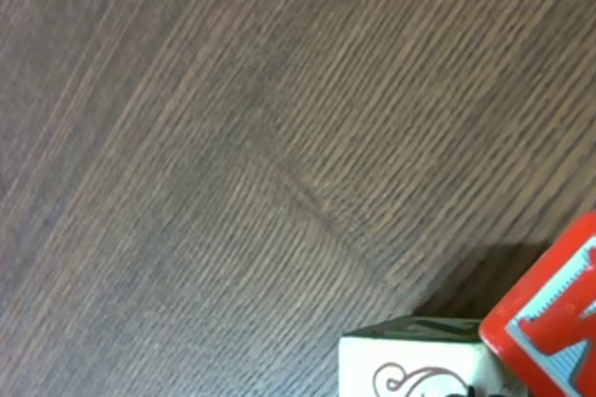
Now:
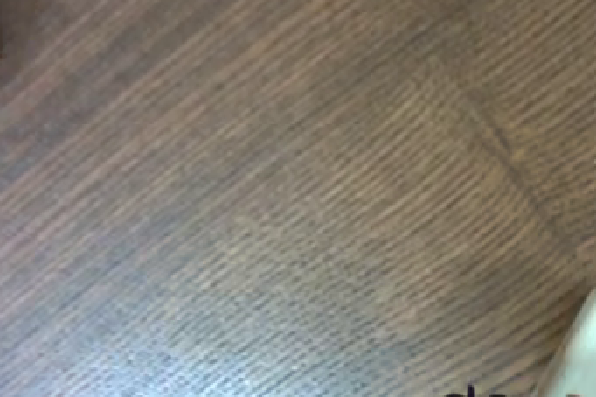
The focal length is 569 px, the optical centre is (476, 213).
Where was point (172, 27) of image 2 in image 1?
[70, 172]
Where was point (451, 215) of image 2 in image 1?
[289, 272]
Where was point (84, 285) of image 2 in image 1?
[58, 394]
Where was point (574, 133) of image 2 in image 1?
[363, 176]
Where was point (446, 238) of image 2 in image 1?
[289, 292]
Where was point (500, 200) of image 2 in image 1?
[321, 249]
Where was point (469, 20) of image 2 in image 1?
[266, 102]
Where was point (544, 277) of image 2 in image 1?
[368, 307]
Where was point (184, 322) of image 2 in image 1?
out of view
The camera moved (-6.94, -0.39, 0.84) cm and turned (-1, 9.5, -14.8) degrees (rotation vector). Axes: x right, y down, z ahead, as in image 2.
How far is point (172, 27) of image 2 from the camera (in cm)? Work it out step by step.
In image 1: (70, 172)
Lens distortion: small
Corrected for the turn = (70, 172) rotated by (1, -9.5, 14.8) degrees = (-63, 24)
Disparity in x = -63 - 172 = -235 px
Pixels from centre = -63 - 476 = -539 px
Depth = (focal length * move right - pixels from centre * move ahead) / disparity = (569 * (-6.94) - (-539) * 0.84) / (-235) = (-3948.86 - (-452.76)) / (-235) = -3496.1 / (-235) = 14.9 cm
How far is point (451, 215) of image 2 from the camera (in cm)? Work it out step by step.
In image 1: (289, 272)
Lens distortion: small
Corrected for the turn = (289, 272) rotated by (1, -9.5, 14.8) degrees = (170, 200)
Disparity in x = 170 - 451 = -281 px
Pixels from centre = 170 - 476 = -306 px
Depth = (focal length * move right - pixels from centre * move ahead) / disparity = (569 * (-6.94) - (-306) * 0.84) / (-281) = (-3948.86 - (-257.04)) / (-281) = -3691.82 / (-281) = 13.1 cm
